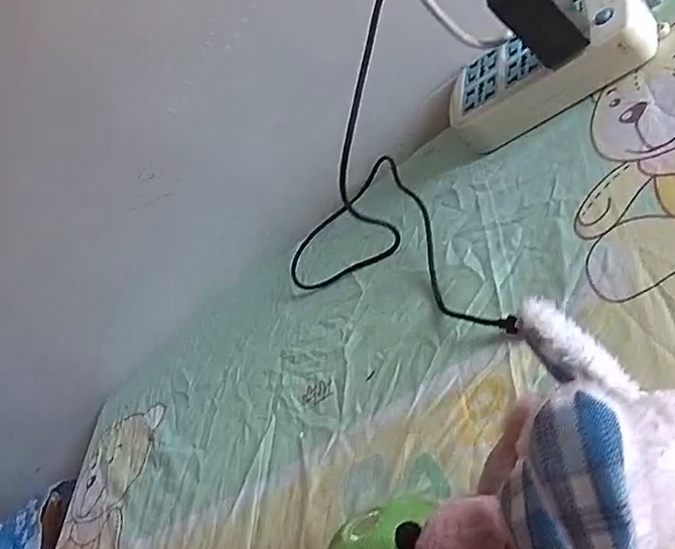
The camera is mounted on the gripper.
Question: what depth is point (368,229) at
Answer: Approximately 618 millimeters.

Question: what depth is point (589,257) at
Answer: Approximately 399 millimeters.

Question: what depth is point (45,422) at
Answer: Approximately 904 millimeters.

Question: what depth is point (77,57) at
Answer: Approximately 611 millimeters.

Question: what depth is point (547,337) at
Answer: Approximately 234 millimeters.

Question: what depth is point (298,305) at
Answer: Approximately 629 millimeters.

